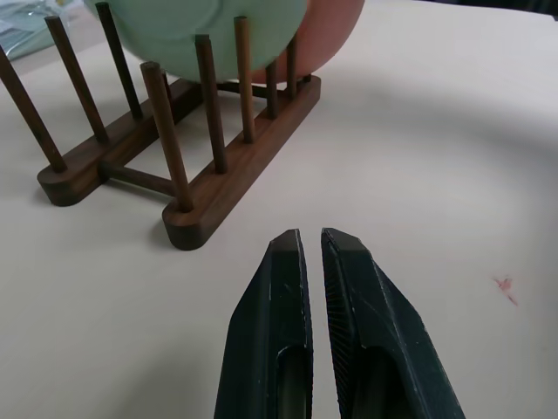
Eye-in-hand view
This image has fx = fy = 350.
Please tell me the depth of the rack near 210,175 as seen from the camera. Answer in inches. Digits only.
8.4
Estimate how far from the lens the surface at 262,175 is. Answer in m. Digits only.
0.241
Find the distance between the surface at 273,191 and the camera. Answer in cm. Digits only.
22.8
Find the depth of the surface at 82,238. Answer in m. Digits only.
0.199
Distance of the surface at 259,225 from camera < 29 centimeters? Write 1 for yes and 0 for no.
1
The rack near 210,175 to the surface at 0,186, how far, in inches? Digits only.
6.0
